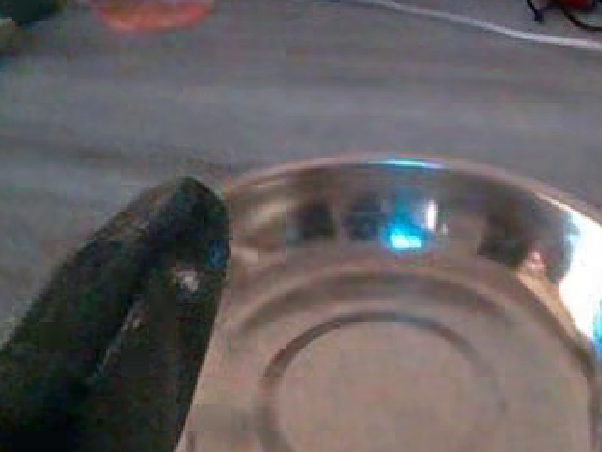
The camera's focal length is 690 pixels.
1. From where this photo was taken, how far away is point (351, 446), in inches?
6.3 inches.
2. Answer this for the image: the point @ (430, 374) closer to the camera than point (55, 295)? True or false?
False.
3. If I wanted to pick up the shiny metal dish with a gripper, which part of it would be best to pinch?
Rim
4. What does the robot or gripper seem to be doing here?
Reaching for or holding a metal dish
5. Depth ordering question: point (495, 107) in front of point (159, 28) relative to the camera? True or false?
True.
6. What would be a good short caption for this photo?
Gripper beside a shiny metal dish
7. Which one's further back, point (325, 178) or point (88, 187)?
Point (88, 187).
